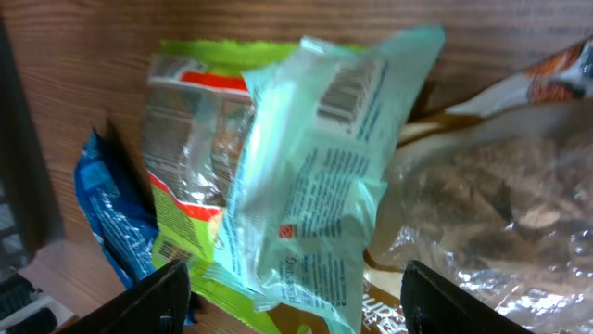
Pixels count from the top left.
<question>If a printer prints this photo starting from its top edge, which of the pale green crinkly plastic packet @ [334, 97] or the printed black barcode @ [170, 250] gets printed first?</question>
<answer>the pale green crinkly plastic packet</answer>
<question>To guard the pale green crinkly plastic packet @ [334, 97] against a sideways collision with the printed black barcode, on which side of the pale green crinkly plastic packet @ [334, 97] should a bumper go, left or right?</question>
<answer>left</answer>
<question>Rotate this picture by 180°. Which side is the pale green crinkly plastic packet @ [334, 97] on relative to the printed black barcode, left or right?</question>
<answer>left</answer>
